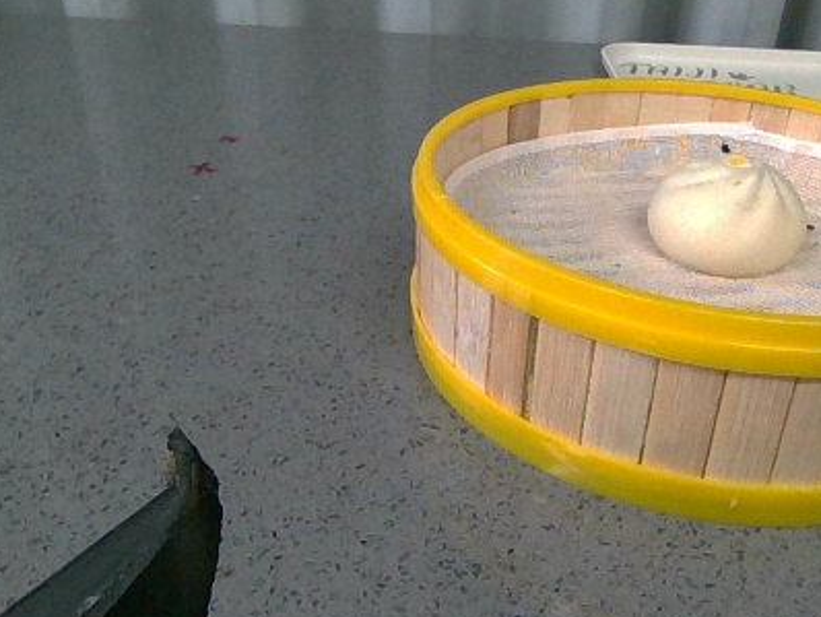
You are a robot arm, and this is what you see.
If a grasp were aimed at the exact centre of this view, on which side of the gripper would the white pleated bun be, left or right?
right
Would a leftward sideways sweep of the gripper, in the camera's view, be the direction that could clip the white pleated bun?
no
